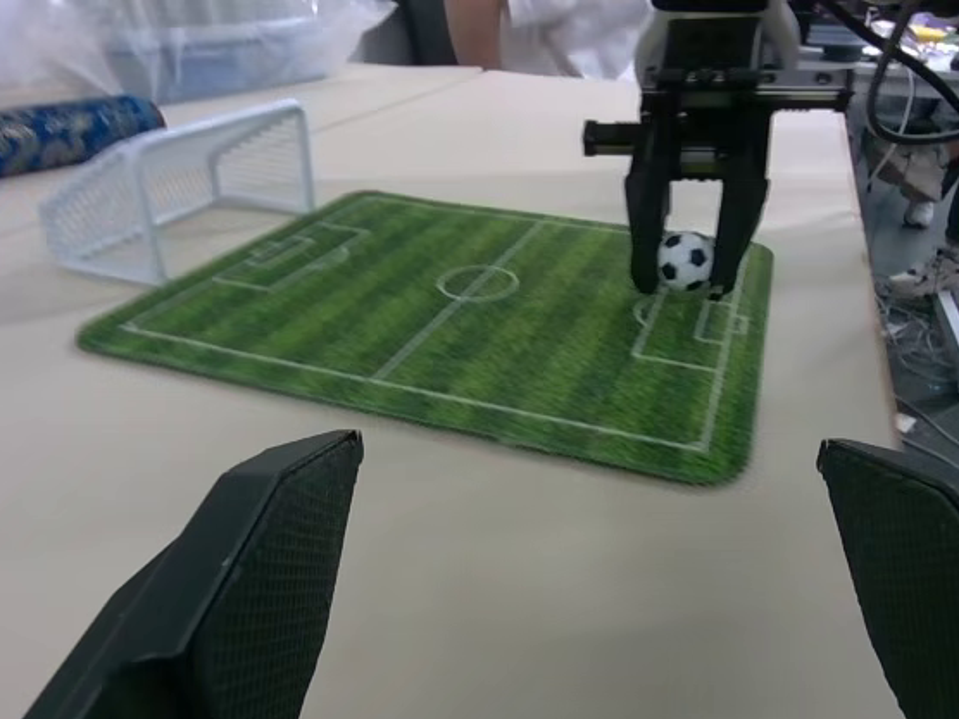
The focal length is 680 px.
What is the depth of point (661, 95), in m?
0.250
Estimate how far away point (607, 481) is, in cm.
18.1
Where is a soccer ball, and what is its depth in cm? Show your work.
Position in the image: (687, 250)
Opposite edges: (685, 233), (685, 290)
Size in the image = 290 - 233 = 57 px
Actual size ≈ 2.2 cm
Distance from the camera = focal length · actual size / size in the image = 680 · 2.2 / 57 = 26.2 cm
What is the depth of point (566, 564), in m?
0.156
